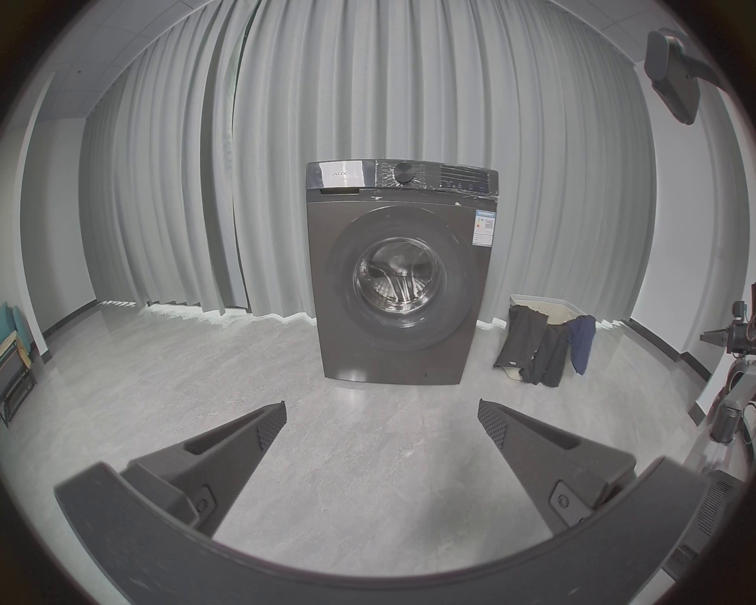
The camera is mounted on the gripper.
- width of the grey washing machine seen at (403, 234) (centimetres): 58.7
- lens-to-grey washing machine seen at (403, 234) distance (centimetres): 60.2
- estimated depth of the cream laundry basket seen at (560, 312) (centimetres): 87.4
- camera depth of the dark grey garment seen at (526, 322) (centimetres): 71.7
